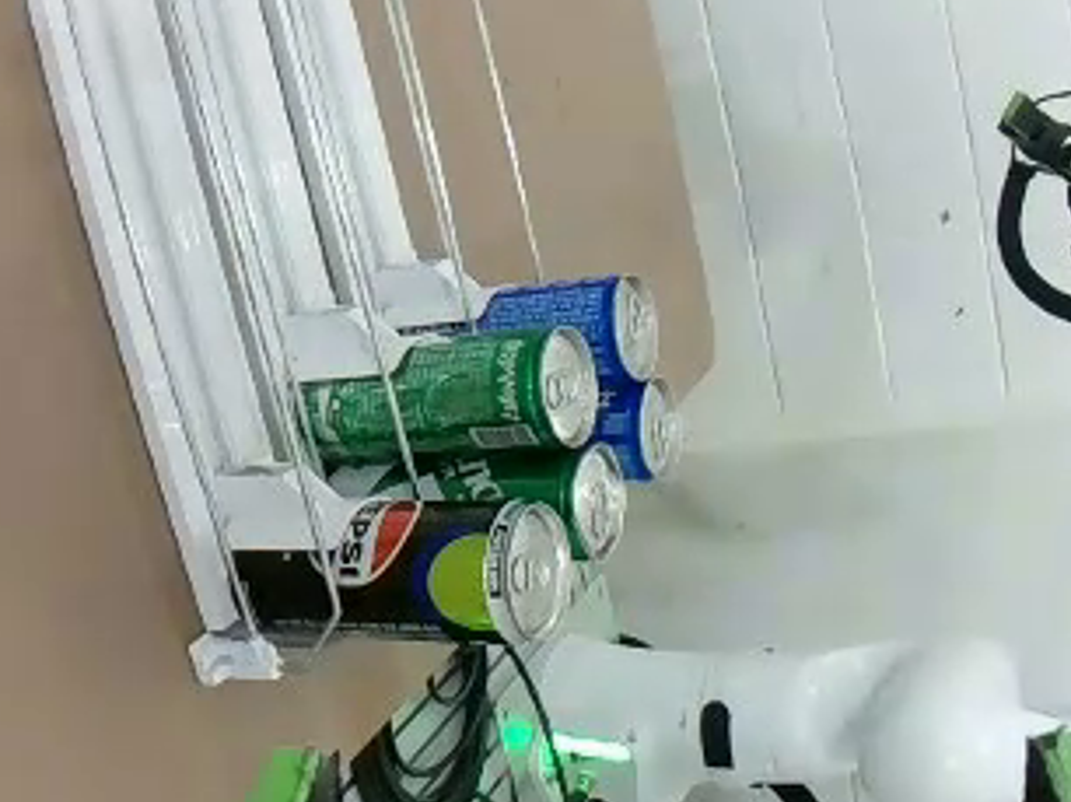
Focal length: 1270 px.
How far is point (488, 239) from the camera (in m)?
0.765
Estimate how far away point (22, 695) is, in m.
0.435
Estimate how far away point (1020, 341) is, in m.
1.835
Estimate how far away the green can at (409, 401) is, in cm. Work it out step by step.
Actual size ≈ 13.0 cm
Endpoints: (307, 411), (596, 384)
Size in the image = √((596 - 307)² + (411 - 384)²) = 290 px
Distance = focal length × actual size / size in the image = 1270 × 13.0 / 290 = 56.9 cm
